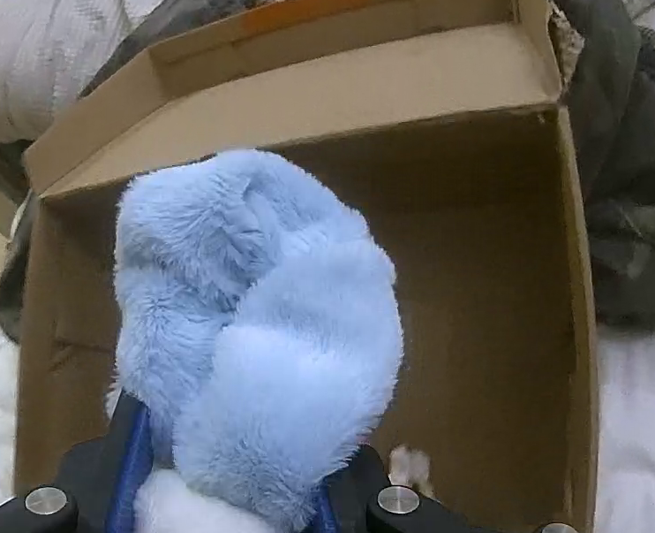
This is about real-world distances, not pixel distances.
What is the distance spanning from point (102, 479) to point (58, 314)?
24.0 cm

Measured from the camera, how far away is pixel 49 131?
299 millimetres

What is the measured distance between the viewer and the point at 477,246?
0.956 feet

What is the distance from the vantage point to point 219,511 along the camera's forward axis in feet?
0.270

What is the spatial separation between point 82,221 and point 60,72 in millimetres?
253

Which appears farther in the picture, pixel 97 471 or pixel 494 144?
pixel 494 144

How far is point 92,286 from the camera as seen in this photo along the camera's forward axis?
1.038 feet

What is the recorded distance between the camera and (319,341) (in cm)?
9.4

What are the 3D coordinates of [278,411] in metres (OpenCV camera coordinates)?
(-0.007, 0.023, 0.086)

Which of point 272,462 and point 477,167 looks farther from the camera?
point 477,167

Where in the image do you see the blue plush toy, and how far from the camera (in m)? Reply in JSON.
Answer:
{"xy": [256, 322], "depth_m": 0.098}

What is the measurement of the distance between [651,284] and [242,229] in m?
0.238

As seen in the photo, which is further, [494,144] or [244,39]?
[244,39]

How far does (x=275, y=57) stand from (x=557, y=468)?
1.075ft

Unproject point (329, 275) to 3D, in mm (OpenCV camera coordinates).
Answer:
(0, 2, 100)

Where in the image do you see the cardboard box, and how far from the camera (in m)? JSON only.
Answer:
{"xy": [578, 322], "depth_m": 0.186}

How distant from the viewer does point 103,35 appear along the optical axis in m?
0.480

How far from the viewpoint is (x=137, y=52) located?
417mm

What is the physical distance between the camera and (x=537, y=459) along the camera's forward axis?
0.253m
